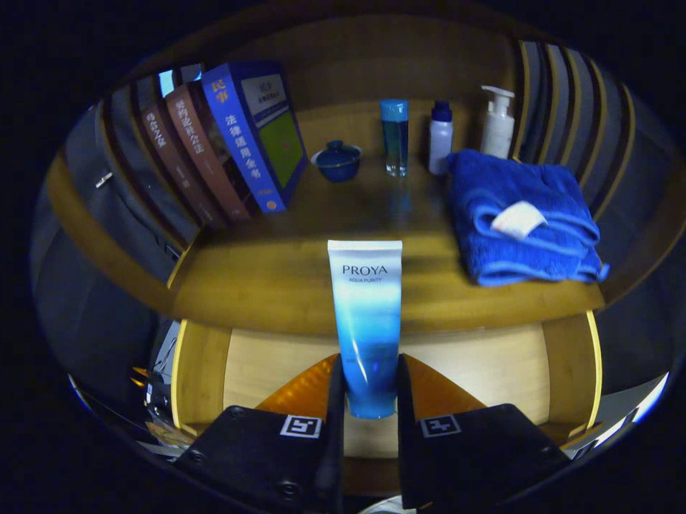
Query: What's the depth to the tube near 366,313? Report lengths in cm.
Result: 11.0
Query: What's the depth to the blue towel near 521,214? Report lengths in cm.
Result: 15.4
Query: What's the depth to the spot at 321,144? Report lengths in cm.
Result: 39.9
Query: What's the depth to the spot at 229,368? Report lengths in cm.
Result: 30.2
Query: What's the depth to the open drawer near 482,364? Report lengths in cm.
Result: 23.6
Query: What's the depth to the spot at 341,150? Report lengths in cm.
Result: 32.2
